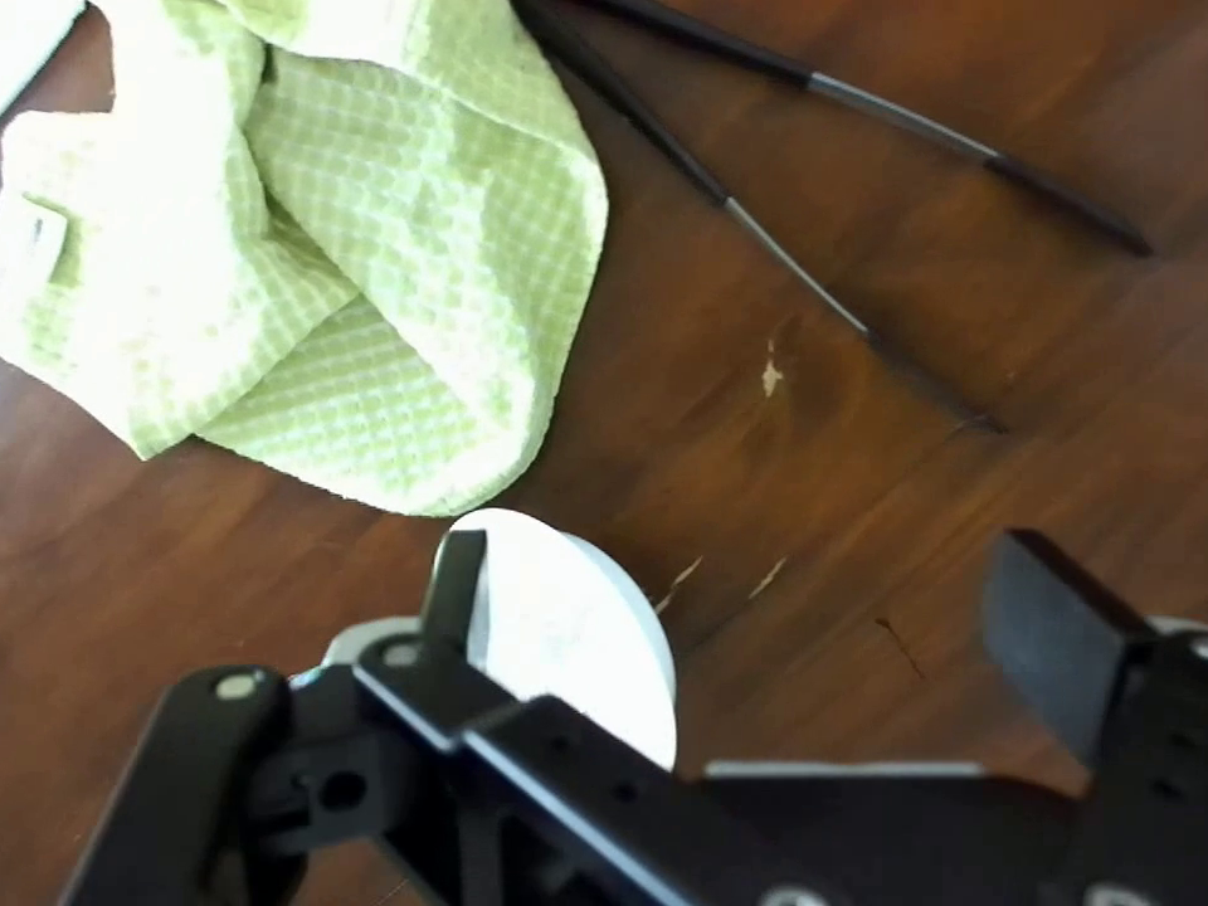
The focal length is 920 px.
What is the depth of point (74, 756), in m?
0.493
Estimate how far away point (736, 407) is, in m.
0.402
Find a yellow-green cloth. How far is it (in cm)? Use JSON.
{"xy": [410, 315], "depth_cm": 39.1}
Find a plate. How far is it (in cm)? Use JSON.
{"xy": [571, 629], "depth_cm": 36.4}
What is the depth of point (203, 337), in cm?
39.3
